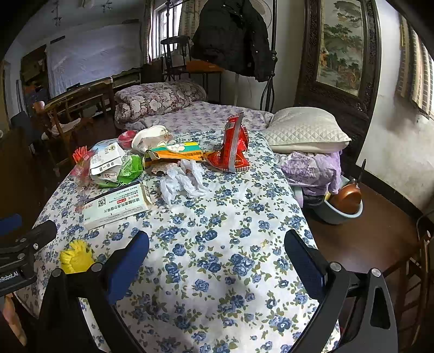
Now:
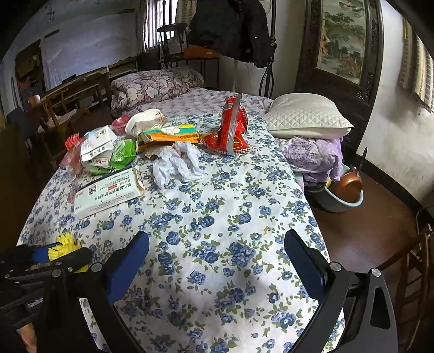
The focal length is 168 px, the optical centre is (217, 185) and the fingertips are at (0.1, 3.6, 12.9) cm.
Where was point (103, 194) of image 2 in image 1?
[112, 207]
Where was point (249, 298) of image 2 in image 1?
[248, 304]
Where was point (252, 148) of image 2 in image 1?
[252, 166]
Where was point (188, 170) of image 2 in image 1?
[193, 187]
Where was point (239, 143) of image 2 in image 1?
[240, 161]
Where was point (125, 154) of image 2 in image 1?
[133, 169]
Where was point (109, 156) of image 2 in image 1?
[118, 171]
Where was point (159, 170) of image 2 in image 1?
[166, 186]
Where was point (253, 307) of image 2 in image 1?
[252, 312]
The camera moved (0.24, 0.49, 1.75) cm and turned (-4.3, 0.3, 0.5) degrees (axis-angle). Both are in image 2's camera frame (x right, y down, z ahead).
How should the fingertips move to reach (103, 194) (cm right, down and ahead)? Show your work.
Match in image 1: (112, 207)
Lens distortion: too large to triangulate
Depth: about 17.8 cm
Right of the camera: about -14.6 cm
Down from the camera: about 1.2 cm
From the fingertips = (right, down, depth) - fingertips = (-14.6, 1.2, 17.8) - (0.1, 3.6, 12.9) = (-14.7, -2.4, 4.9) cm
Is that point where the fingertips would close? no
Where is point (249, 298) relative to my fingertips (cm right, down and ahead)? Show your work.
Match in image 1: (248, 304)
Lens distortion: too large to triangulate
Depth: about 12.2 cm
Right of the camera: about 2.8 cm
Down from the camera: about 10.0 cm
From the fingertips = (right, down, depth) - fingertips = (2.8, 10.0, 12.2) - (0.1, 3.6, 12.9) = (2.7, 6.4, -0.7) cm
Is that point where the fingertips would close? no
